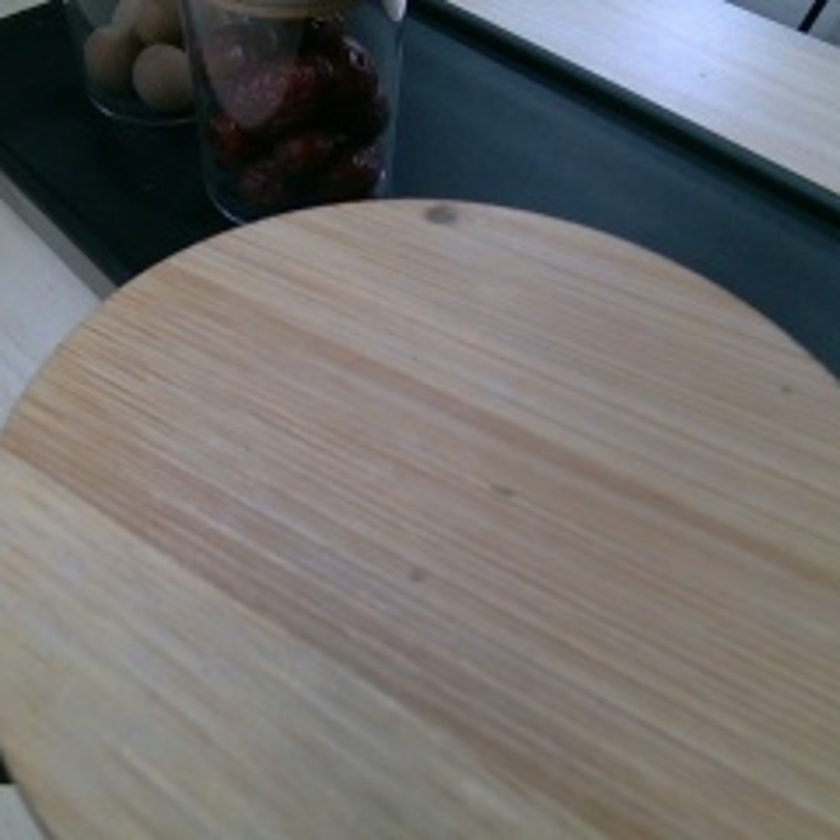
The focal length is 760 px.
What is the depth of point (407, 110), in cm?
29.3
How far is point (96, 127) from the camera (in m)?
0.28
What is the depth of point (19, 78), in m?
0.30
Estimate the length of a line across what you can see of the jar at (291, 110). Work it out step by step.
Actual span ≈ 6.0 cm
Edge pixels: (197, 110), (393, 110)
Span in pixels = 393 - 197 = 196 px
